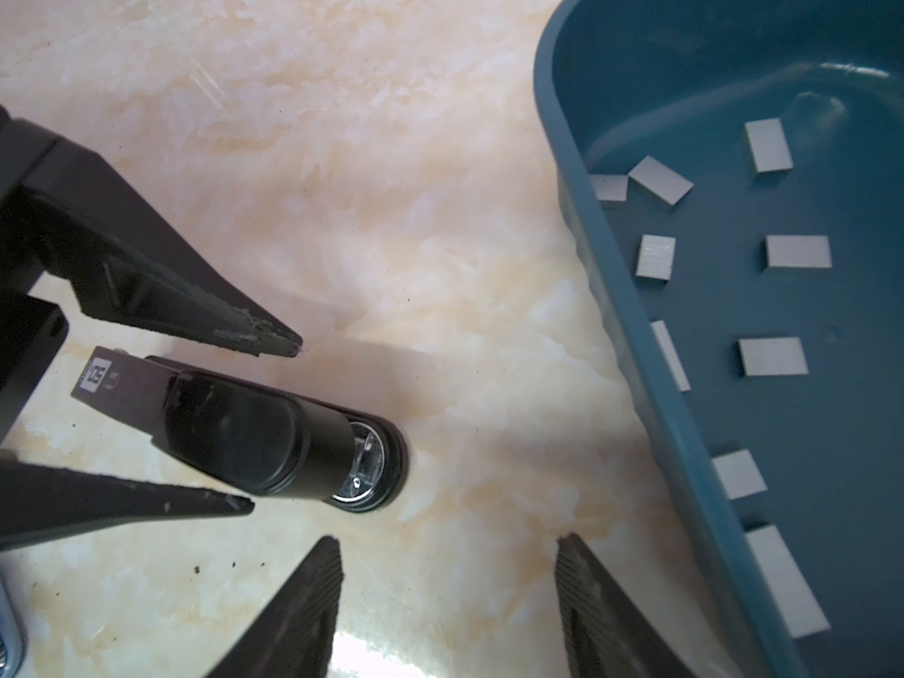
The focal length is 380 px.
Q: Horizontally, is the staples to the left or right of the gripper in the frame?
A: right
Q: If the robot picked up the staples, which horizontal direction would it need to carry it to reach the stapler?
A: left
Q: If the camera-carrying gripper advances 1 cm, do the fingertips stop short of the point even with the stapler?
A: Yes
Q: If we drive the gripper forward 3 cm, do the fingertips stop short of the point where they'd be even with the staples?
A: Yes
